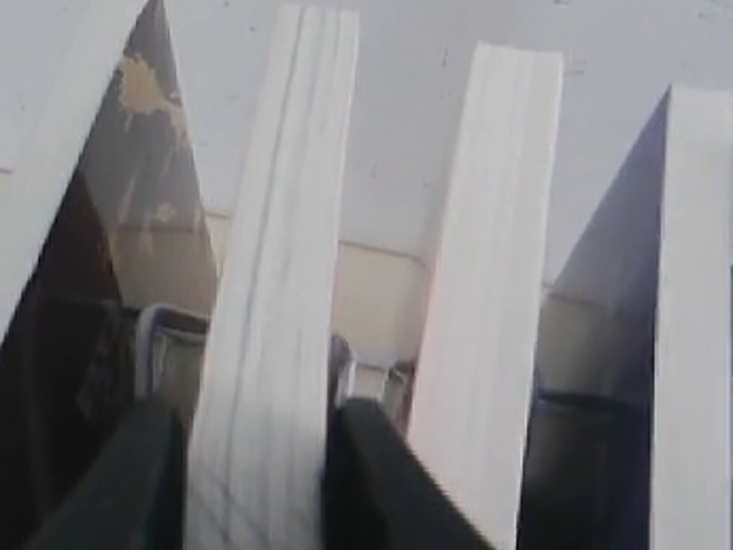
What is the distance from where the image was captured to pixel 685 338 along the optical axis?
0.176 metres

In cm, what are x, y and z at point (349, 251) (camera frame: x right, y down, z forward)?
(-0.7, -1.0, 43.7)

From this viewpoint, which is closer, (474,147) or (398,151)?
(474,147)

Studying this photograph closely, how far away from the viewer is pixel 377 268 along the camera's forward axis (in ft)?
1.416

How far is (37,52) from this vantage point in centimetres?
37.3

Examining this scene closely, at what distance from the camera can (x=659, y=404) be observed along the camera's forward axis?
0.554 feet

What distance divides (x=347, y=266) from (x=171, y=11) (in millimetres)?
136

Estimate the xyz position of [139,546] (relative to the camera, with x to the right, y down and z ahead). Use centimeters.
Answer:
(-1.6, 2.0, 7.6)

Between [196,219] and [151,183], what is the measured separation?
4.7 cm

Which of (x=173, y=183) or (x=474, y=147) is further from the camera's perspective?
(x=173, y=183)

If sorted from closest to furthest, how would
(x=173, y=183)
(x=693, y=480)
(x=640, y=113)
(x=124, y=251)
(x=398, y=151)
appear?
1. (x=693, y=480)
2. (x=124, y=251)
3. (x=173, y=183)
4. (x=640, y=113)
5. (x=398, y=151)

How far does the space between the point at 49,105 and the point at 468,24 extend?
163 millimetres

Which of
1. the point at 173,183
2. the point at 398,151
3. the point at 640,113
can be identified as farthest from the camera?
the point at 398,151

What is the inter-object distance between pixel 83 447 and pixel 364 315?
21.8 centimetres

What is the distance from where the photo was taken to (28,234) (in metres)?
0.180

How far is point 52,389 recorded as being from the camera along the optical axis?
0.191m

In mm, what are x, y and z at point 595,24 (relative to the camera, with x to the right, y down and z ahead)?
(67, -74, 314)

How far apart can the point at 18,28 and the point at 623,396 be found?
0.268 meters

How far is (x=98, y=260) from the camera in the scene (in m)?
0.207

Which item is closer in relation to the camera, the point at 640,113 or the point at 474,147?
the point at 474,147

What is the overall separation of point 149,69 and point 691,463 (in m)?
0.132

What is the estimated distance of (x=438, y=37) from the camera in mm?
330

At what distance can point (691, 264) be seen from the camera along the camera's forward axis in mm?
184
